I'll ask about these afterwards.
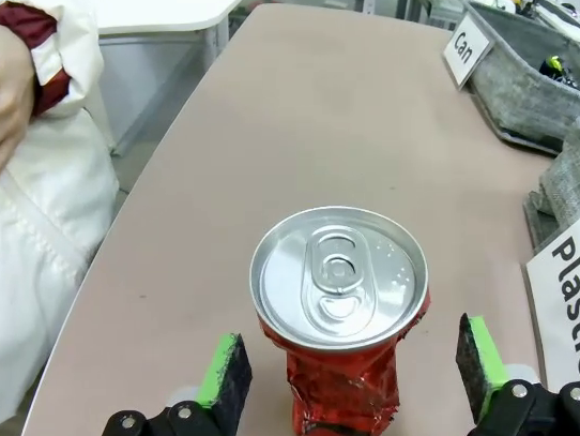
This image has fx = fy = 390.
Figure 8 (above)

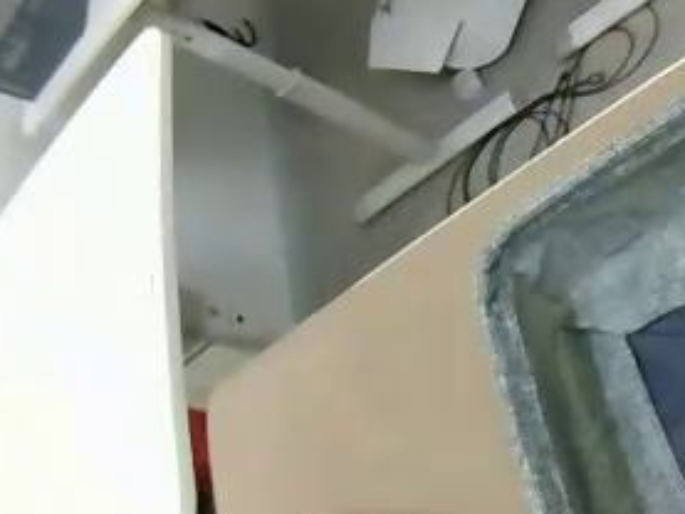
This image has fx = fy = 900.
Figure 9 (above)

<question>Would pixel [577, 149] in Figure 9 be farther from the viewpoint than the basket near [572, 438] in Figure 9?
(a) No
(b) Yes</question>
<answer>b</answer>
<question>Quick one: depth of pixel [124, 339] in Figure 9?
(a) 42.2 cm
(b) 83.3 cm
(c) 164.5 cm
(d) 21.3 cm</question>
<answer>b</answer>
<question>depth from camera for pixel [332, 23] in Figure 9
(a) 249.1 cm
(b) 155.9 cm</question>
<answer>a</answer>
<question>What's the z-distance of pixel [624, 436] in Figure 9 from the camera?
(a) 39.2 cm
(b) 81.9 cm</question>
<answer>a</answer>
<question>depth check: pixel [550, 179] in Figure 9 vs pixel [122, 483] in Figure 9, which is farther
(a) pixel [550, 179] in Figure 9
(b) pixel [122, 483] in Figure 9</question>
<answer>b</answer>
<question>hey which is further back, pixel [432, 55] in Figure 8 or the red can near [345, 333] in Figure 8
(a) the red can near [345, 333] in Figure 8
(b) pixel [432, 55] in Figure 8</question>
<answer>b</answer>
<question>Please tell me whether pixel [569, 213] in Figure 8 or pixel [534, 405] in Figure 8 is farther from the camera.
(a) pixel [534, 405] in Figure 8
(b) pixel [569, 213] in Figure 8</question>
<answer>b</answer>
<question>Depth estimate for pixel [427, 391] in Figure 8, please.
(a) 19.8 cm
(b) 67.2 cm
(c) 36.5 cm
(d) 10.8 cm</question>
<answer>a</answer>
